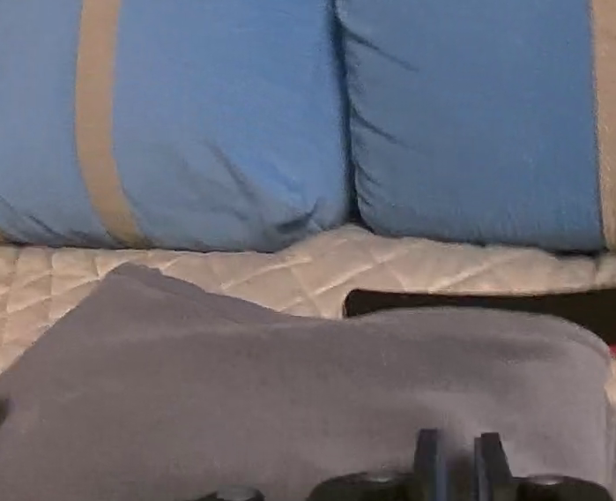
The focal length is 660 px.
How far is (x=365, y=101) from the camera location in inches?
15.69

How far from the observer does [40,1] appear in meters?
0.512

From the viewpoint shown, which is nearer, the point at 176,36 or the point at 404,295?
the point at 404,295

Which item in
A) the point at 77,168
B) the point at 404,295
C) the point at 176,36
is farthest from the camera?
the point at 77,168

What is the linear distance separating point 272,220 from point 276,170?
0.034 metres

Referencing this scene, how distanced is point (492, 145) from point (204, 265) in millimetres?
220

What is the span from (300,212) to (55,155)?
0.777ft

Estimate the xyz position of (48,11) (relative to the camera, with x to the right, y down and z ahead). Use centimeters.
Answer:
(-23.0, -20.2, 50.7)

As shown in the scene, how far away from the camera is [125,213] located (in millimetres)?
513

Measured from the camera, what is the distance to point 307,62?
16.89 inches

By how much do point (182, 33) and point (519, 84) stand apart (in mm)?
245

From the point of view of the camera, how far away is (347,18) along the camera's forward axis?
0.395 metres

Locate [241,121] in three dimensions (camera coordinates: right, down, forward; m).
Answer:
(-0.047, -0.086, 0.436)

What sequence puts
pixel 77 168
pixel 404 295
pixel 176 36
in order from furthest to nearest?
pixel 77 168, pixel 176 36, pixel 404 295

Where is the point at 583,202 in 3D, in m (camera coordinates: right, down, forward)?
(0.147, -0.027, 0.331)

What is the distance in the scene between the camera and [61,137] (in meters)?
0.516

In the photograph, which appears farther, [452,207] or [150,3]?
[150,3]

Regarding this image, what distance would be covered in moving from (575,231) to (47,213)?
439 millimetres

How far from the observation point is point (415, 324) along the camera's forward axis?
0.217 m

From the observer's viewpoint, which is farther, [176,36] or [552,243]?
[176,36]

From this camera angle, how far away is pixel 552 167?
0.336m

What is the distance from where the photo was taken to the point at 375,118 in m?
0.395
